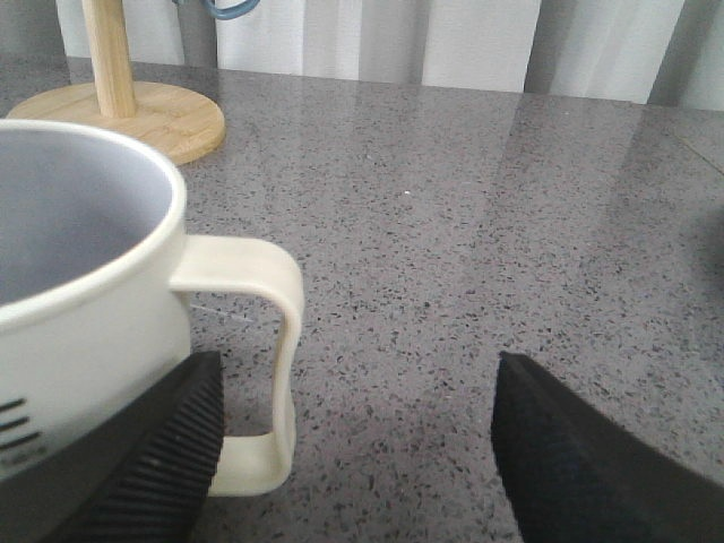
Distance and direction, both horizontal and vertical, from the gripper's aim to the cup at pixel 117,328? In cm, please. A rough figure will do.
left: 5, up: 2

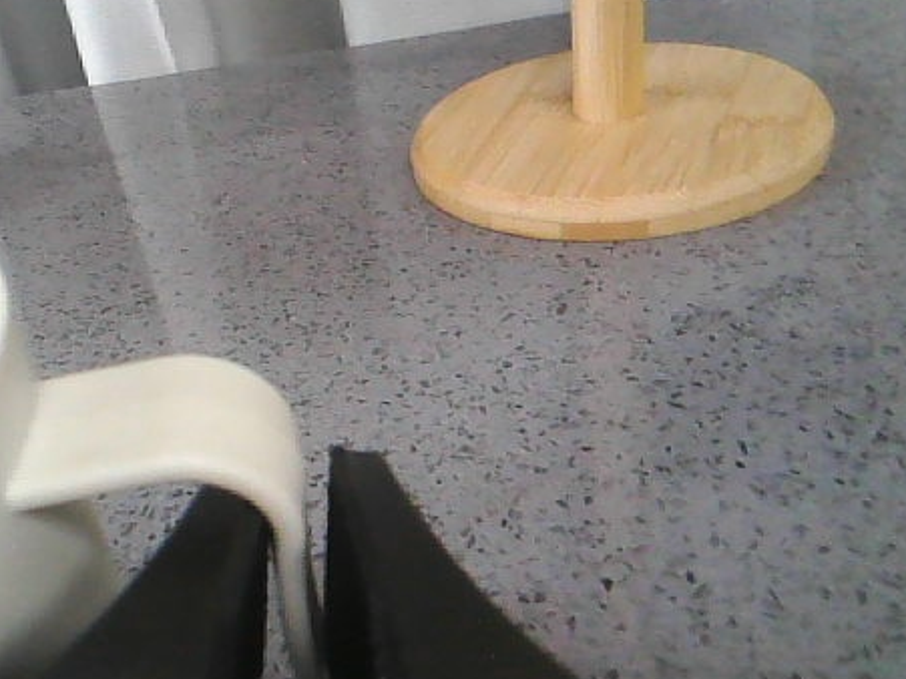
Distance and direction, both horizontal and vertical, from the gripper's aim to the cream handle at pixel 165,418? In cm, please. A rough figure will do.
left: 1, up: 3

